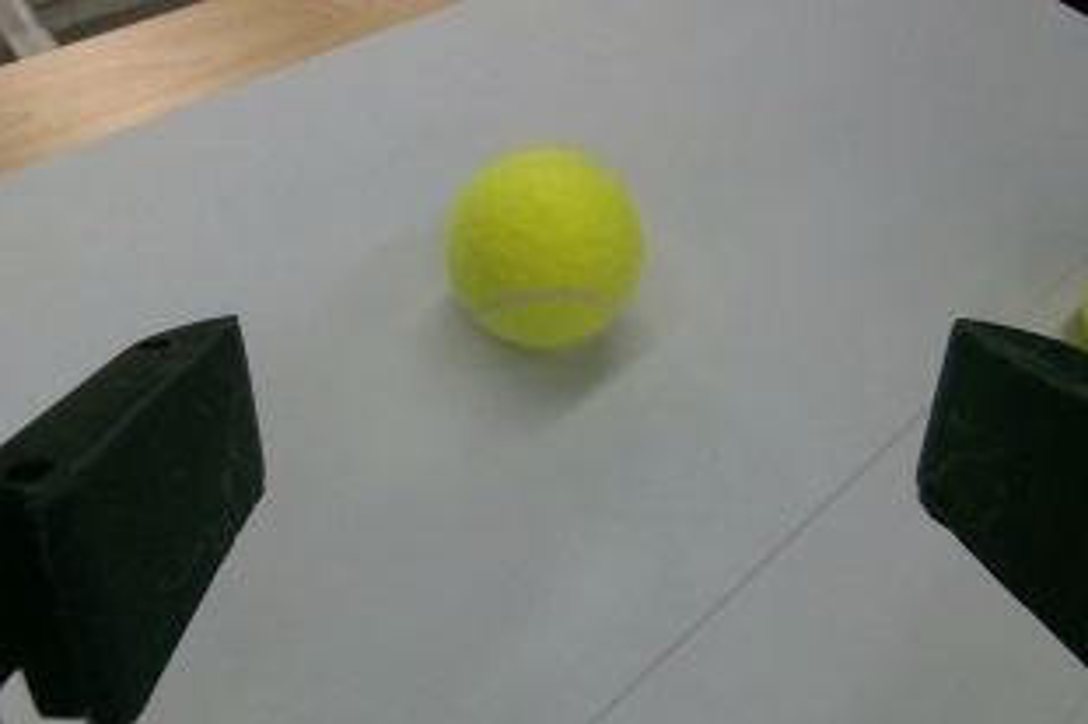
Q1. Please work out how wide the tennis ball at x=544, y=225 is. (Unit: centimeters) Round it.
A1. The tennis ball at x=544, y=225: about 6 cm.

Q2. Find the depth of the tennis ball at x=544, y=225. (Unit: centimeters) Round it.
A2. About 23 cm from the camera.

